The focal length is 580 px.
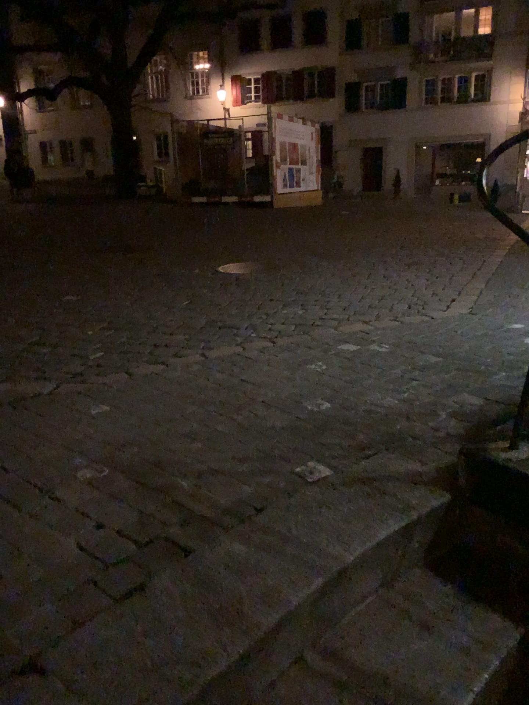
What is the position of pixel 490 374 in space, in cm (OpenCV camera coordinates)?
(97, 13, 249)

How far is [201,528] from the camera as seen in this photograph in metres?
1.53

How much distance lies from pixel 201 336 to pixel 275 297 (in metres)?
1.04

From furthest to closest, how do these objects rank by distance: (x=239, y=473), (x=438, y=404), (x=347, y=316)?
(x=347, y=316), (x=438, y=404), (x=239, y=473)

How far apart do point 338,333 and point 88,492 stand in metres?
1.94

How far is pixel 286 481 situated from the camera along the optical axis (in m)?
1.76

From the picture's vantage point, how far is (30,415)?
239 cm

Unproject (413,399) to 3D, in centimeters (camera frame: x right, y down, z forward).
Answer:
(59, 22, 232)

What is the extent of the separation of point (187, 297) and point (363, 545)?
129 inches

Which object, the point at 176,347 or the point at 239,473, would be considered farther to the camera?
the point at 176,347

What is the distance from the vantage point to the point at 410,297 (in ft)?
13.4

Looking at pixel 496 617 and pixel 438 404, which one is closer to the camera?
pixel 496 617

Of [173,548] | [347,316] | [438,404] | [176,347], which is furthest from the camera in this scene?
[347,316]

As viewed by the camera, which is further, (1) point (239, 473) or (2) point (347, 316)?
(2) point (347, 316)

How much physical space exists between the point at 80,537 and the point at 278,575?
533 mm

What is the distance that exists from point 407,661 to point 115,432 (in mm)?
1278

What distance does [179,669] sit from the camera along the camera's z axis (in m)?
1.10

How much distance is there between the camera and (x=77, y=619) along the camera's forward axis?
4.00 ft

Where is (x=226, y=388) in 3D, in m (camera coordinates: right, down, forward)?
(-0.17, 0.19, 2.58)

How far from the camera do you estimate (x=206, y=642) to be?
1158 millimetres

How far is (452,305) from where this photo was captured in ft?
12.3

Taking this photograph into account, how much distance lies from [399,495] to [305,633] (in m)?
0.51

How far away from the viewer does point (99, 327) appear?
12.4ft
